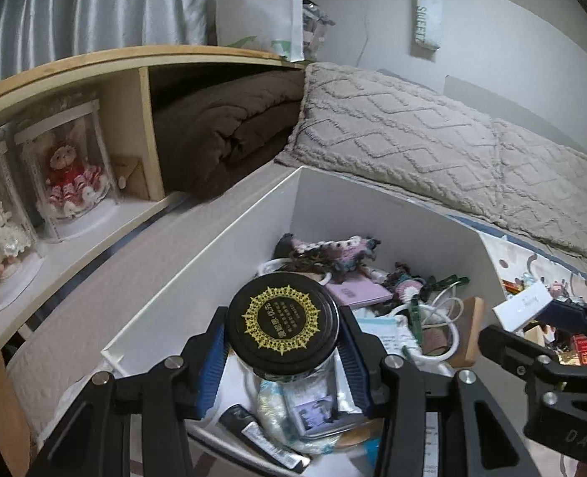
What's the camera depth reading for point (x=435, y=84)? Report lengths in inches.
35.3

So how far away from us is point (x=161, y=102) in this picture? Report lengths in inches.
18.6

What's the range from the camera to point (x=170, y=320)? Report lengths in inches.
5.8

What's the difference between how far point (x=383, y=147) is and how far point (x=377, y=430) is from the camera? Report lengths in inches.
18.4

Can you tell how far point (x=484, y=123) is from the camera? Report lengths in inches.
23.7

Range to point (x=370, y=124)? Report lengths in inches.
25.0

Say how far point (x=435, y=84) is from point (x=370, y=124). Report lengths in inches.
25.8

